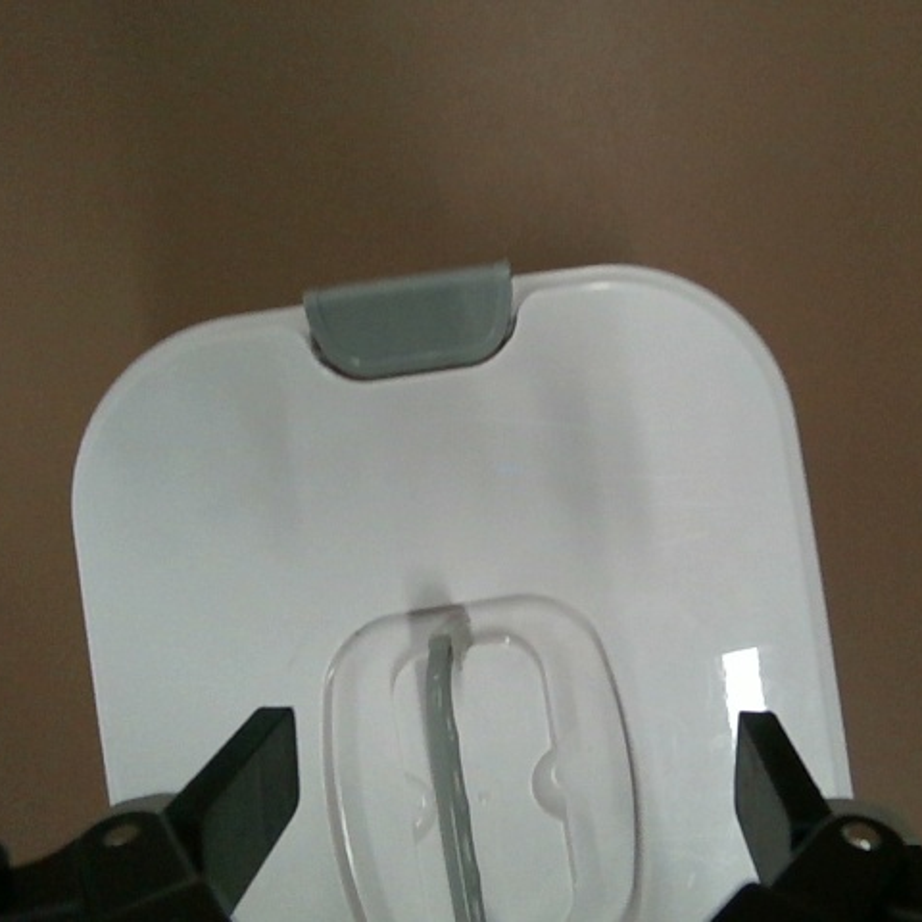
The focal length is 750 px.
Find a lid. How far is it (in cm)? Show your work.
Position in the image: (515, 575)
Edge pixels: (93, 661), (815, 565)
Size in the image = sqrt((815 - 93)^2 + (661 - 565)^2) = 728 px
Real size ≈ 23.0 cm
Distance from the camera = focal length * real size / size in the image = 750 * 23.0 / 728 = 23.7 cm
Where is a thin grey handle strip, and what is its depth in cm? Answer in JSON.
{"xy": [438, 705], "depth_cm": 23.7}
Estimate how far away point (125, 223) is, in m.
0.380
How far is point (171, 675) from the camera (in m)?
0.232
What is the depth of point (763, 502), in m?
0.239
